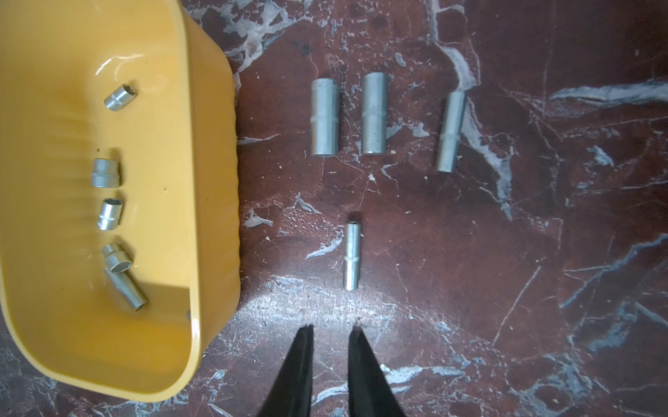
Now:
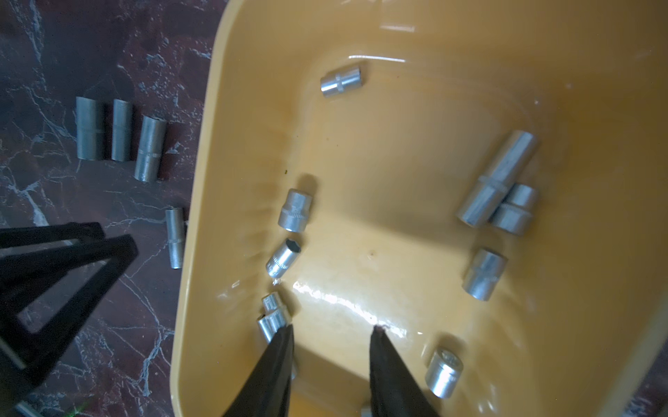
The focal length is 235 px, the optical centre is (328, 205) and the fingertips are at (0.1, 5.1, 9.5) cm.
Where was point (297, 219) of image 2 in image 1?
[106, 178]
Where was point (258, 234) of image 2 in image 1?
[81, 199]
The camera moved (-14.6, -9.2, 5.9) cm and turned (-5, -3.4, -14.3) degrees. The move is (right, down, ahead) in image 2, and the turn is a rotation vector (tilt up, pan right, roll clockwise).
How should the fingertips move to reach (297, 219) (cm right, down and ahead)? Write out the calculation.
In image 1: (106, 178)
Lens distortion: small
Corrected for the turn = (106, 178) rotated by (5, 3.4, 14.3) degrees = (142, 108)
Disparity in x = 142 - 297 = -155 px
Pixels from centre = 142 - 328 = -186 px
Depth = (focal length × move right - pixels from centre × move ahead) / disparity = (235 × (-14.6) - (-186) × 5.9) / (-155) = (-3431 - (-1097.4)) / (-155) = -2333.6 / (-155) = 15.1 cm
Right of the camera = (x - centre x) × depth / focal length = (297 - 328) × 15.1 / 235 = -2.0 cm
Down from the camera = (y - centre y) × depth / focal length = (219 - 205) × 15.1 / 235 = 0.9 cm
Offset = (right, down, depth) - fingertips = (-2.0, 0.9, 15.1) - (0.1, 5.1, 9.5) = (-2.1, -4.2, 5.6) cm
Between the fingers? no
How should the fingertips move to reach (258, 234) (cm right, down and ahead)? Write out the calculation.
In image 1: (81, 199)
Lens distortion: small
Corrected for the turn = (81, 199) rotated by (5, 3.4, 14.3) degrees = (116, 123)
Disparity in x = 116 - 258 = -142 px
Pixels from centre = 116 - 328 = -212 px
Depth = (focal length × move right - pixels from centre × move ahead) / disparity = (235 × (-14.6) - (-212) × 5.9) / (-142) = (-3431 - (-1250.8)) / (-142) = -2180.2 / (-142) = 15.4 cm
Right of the camera = (x - centre x) × depth / focal length = (258 - 328) × 15.4 / 235 = -4.6 cm
Down from the camera = (y - centre y) × depth / focal length = (234 - 205) × 15.4 / 235 = 1.9 cm
Offset = (right, down, depth) - fingertips = (-4.6, 1.9, 15.4) - (0.1, 5.1, 9.5) = (-4.7, -3.2, 5.9) cm
Between the fingers? no
